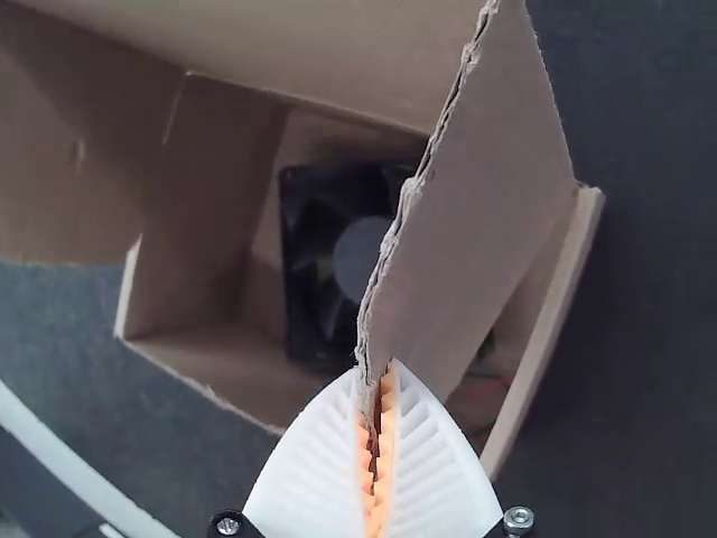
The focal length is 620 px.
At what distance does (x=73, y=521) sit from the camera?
0.43 meters

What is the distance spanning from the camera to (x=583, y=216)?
0.593 ft

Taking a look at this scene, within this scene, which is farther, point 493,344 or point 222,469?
point 222,469

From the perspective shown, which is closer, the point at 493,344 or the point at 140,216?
the point at 140,216

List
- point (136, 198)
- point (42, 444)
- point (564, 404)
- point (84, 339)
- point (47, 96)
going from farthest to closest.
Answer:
point (42, 444)
point (84, 339)
point (564, 404)
point (136, 198)
point (47, 96)

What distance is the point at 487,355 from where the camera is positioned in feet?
0.93

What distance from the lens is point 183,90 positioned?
239mm

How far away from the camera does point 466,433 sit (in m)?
0.29

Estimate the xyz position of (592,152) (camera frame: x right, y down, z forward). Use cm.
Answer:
(10.3, -5.9, 26.1)

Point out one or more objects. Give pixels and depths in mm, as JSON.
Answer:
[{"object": "fan", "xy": [337, 270], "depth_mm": 275}]

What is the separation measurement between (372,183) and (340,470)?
17.9 centimetres

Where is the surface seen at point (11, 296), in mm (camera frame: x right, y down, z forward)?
(-293, 12, 430)

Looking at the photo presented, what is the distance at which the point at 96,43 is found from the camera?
0.19 m

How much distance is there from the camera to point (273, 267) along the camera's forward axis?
324 millimetres

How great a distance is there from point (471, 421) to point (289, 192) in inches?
5.44

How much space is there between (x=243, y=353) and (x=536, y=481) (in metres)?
0.16

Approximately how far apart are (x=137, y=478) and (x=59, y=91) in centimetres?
28.8

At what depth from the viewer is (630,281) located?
258 millimetres
